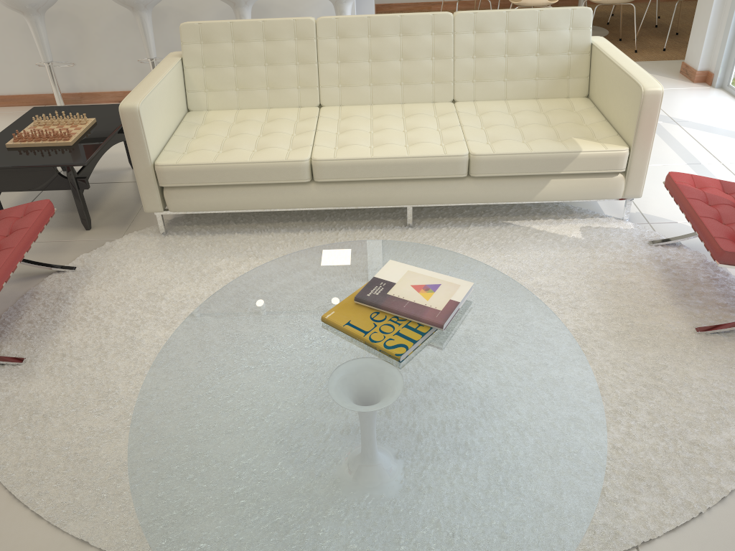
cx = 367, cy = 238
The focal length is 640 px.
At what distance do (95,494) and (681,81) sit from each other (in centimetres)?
517

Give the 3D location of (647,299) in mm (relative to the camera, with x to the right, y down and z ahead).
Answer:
(1212, 267, 2754)

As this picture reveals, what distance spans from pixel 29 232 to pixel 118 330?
1.84 feet

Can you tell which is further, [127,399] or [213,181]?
[213,181]

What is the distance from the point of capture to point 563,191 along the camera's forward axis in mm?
3207

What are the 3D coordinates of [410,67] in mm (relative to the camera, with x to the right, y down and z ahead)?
(247, -983, 3670)

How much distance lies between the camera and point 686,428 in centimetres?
215

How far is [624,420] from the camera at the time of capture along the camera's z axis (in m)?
2.19

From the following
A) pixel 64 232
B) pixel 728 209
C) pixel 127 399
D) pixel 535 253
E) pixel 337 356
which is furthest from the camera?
pixel 64 232

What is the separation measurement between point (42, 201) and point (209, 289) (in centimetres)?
87

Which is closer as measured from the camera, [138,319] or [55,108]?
[138,319]

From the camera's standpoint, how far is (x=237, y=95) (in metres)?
3.73

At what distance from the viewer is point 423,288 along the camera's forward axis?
214cm

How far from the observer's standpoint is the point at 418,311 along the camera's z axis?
6.68ft

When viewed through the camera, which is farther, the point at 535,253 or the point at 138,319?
the point at 535,253

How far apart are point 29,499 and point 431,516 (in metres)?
1.34

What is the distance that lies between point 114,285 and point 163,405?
1.38m

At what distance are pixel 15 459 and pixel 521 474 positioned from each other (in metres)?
1.69

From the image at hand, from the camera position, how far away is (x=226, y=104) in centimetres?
374

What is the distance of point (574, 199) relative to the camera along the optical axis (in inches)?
128

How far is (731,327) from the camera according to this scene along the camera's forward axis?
8.31 feet

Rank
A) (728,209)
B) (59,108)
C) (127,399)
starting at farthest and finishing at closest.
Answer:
(59,108) → (728,209) → (127,399)

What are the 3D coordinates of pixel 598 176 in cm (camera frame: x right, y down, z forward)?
(115, -31, 318)
